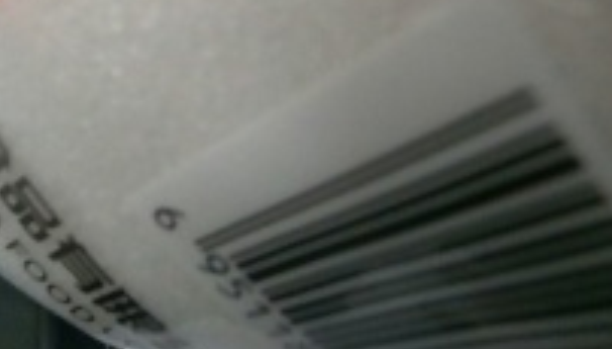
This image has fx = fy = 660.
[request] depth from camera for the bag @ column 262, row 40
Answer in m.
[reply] That's 0.044 m.
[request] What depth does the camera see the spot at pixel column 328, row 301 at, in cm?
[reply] Roughly 5.5 cm from the viewpoint.
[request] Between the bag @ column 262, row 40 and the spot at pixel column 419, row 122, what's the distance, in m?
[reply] approx 0.012 m
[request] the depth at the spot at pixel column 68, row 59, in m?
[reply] It's roughly 0.049 m from the lens.
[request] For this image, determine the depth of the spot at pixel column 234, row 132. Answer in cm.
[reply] Close to 4.8 cm.
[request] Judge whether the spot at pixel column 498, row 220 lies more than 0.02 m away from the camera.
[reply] Yes.
